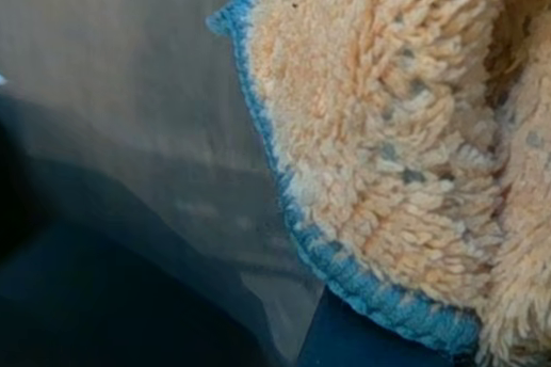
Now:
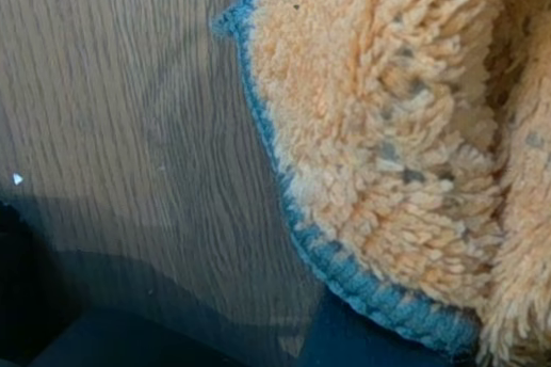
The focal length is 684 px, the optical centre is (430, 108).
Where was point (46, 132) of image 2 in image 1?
[33, 36]
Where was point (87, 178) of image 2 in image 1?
[71, 90]
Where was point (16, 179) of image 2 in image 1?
out of view
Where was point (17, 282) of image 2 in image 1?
out of view
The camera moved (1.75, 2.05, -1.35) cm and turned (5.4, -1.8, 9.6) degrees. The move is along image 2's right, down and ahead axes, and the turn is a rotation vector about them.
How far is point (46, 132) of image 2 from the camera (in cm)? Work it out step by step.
In image 1: (33, 36)
Lens distortion: small
Corrected for the turn = (33, 36) rotated by (-5.4, 1.8, -9.6) degrees = (61, 165)
Shift in y = 165 - 132 = 33 px
Pixels from centre = 165 - 108 = 57 px
Depth = (focal length * move down - pixels from centre * move ahead) / shift = (684 * 2.05 - 57 * (-1.35)) / 33 = (1402.2 - (-76.95)) / 33 = 1479.15 / 33 = 44.8 cm
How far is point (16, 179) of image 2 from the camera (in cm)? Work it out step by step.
In image 1: out of view, so can't triangulate
Estimated depth: about 47.2 cm
